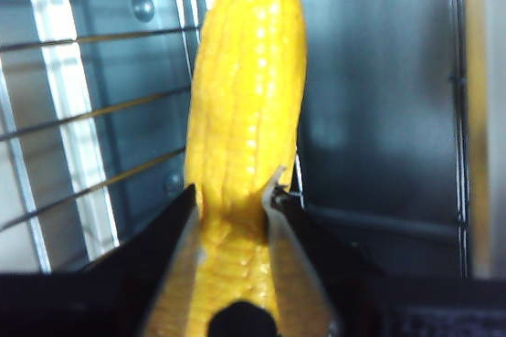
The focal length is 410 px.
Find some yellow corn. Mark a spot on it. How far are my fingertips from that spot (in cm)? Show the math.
Where the fingertips would meet: at (235, 195), depth ~ 13.4 cm
Yellow corn: at (249, 74), depth ~ 12.0 cm
Ahead = object depth - fingertip depth = 12.0 - 13.4 = -1.4 cm
Right of the fingertips ~ 0.4 cm
Down from the fingertips ~ -3.8 cm
Total distance = sqrt(ahead**2 + right**2 + down**2) = sqrt((-1.4)**2 + 0.4**2 + (-3.8)**2) = 4.1 cm
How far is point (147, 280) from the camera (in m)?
0.074
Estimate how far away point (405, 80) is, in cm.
24.8
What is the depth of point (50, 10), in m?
0.200
